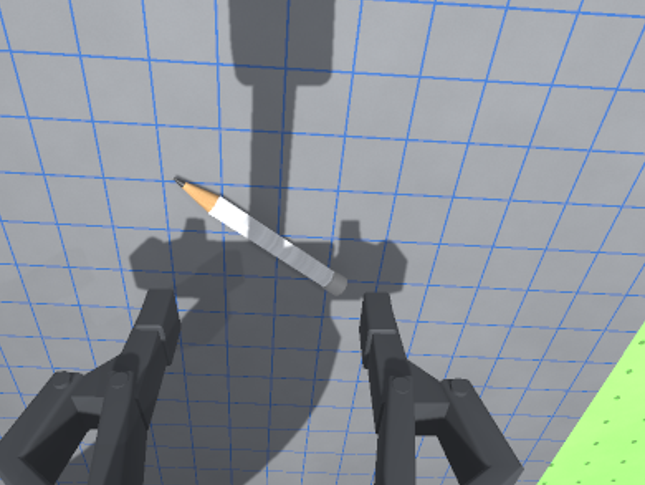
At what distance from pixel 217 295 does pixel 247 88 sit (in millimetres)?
113

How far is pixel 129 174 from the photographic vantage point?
213mm

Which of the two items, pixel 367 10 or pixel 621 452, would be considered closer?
pixel 367 10

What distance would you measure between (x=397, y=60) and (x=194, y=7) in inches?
3.11

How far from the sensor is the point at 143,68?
0.187 meters

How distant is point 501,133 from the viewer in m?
0.210

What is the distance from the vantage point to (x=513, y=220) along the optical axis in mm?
236

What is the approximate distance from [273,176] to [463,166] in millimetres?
84

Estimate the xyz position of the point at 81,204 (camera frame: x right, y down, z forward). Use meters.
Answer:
(-0.113, -0.018, 0.221)

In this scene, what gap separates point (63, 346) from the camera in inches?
10.84

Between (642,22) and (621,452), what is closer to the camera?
(642,22)

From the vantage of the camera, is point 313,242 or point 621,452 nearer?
point 313,242

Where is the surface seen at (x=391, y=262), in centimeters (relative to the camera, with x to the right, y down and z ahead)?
(3.5, 1.0, 24.8)

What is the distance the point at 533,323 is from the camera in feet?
0.908

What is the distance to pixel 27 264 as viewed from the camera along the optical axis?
0.240m

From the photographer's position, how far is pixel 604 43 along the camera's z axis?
0.625ft

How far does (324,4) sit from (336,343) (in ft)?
0.586
